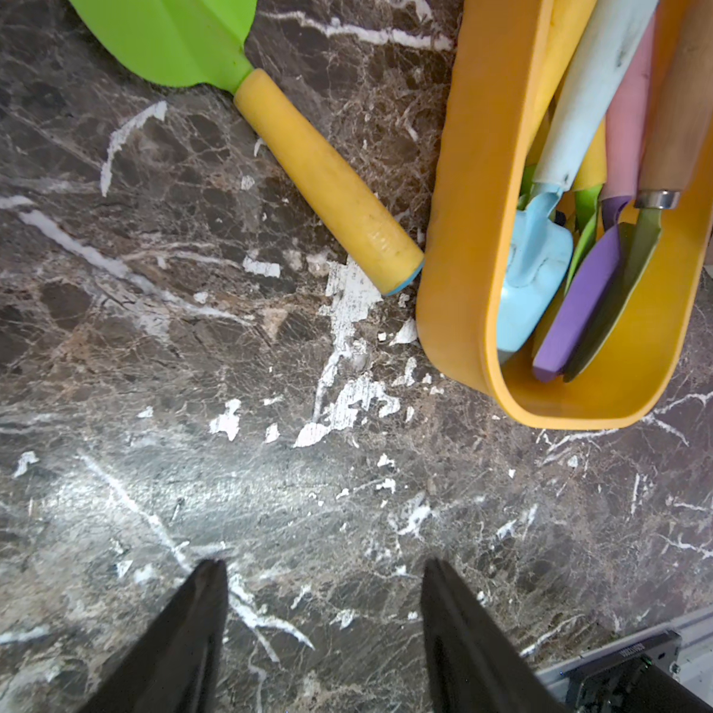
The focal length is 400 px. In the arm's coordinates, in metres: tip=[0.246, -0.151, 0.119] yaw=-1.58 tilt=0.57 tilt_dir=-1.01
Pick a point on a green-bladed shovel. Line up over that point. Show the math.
Green-bladed shovel: at (321, 179)
Spot straight below the gripper: (214, 433)
Gap right in the image ≈ 0.042 m
Gap up in the image ≈ 0.105 m
Image right, in the arm's axes = (cos(yaw), sin(yaw)) = (cos(-1.58), sin(-1.58)) = (-0.009, -1.000)
Image up, in the arm's axes = (-sin(yaw), cos(yaw)) = (1.000, -0.009)
Move = gap right × image right + gap up × image up = 0.042 × (-0.009, -1.000) + 0.105 × (1.000, -0.009) = (0.105, -0.043) m
New position = tip + move = (0.246, -0.151) + (0.105, -0.043) = (0.351, -0.194) m
Distance to move = √(0.105² + (-0.043)²) = 0.113 m
Already lined up (within 0.02 m)? 0.113 ≥ 0.02, so no
